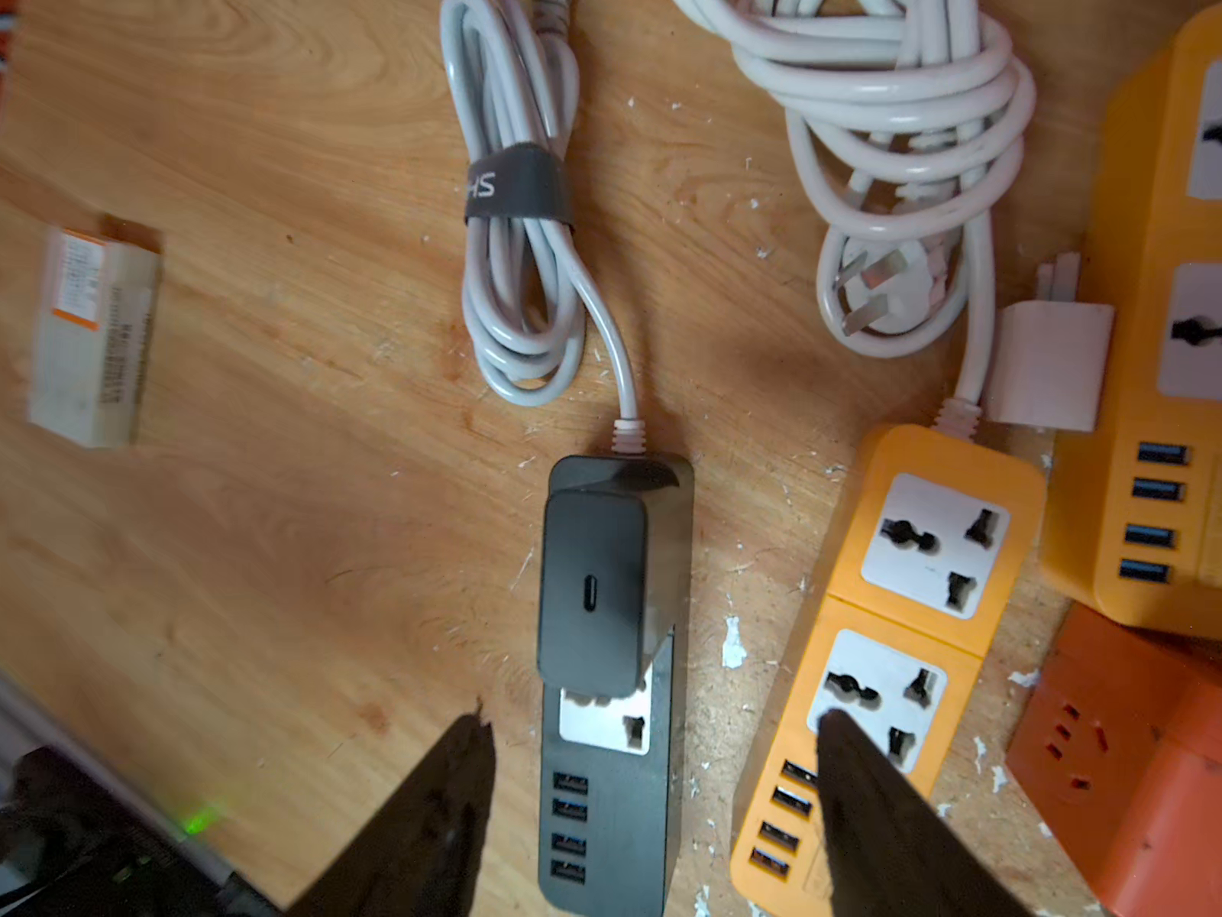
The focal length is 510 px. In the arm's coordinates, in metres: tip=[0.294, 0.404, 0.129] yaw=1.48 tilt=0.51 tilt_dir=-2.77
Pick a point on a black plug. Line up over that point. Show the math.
Black plug: pixel (591, 595)
Spot straight below the gripper: (723, 584)
Error right in the image ≈ -0.024 m
Error up in the image ≈ 0.015 m (measured parallel to the ground, though from here the point appears below the landing spot)
Image right, in the arm's axes = (cos(yaw), sin(yaw)) = (cos(1.48), sin(1.48)) = (0.091, 0.996)
Image up, in the arm's axes = (-sin(yaw), cos(yaw)) = (-0.996, 0.091)
Move = error right × image right + error up × image up = -0.024 × (0.091, 0.996) + 0.015 × (-0.996, 0.091) = (-0.017, -0.023) m
New position = tip + move = (0.294, 0.404) + (-0.017, -0.023) = (0.277, 0.381) m
Distance to move = √((-0.017)² + (-0.023)²) = 0.029 m
Lined up before the move (within 0.02 m)? 0.029 ≥ 0.02, so no
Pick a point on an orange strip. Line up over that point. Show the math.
Orange strip: pixel (949, 452)
Spot straight below the gripper: (723, 584)
Error right in the image ≈ 0.072 m
Error up in the image ≈ 0.050 m
Image right, in the arm's axes = (cos(yaw), sin(yaw)) = (cos(1.48), sin(1.48)) = (0.091, 0.996)
Image up, in the arm's axes = (-sin(yaw), cos(yaw)) = (-0.996, 0.091)
Move = error right × image right + error up × image up = 0.072 × (0.091, 0.996) + 0.050 × (-0.996, 0.091) = (-0.043, 0.076) m
New position = tip + move = (0.294, 0.404) + (-0.043, 0.076) = (0.251, 0.480) m
Distance to move = √((-0.043)² + 0.076²) = 0.087 m
Lined up before the move (within 0.02 m)? 0.087 ≥ 0.02, so no
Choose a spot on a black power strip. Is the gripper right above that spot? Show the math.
Black power strip: pixel (609, 825)
Spot straight below the gripper: (723, 584)
Error right in the image ≈ -0.037 m
Error up in the image ≈ -0.077 m
Image right, in the arm's axes = (cos(yaw), sin(yaw)) = (cos(1.48), sin(1.48)) = (0.091, 0.996)
Image up, in the arm's axes = (-sin(yaw), cos(yaw)) = (-0.996, 0.091)
Move = error right × image right + error up × image up = -0.037 × (0.091, 0.996) + (-0.077) × (-0.996, 0.091) = (0.073, -0.044) m
New position = tip + move = (0.294, 0.404) + (0.073, -0.044) = (0.367, 0.360) m
Distance to move = √(0.073² + (-0.044)²) = 0.085 m
Lined up (within 0.02 m)? 0.085 ≥ 0.02, so no
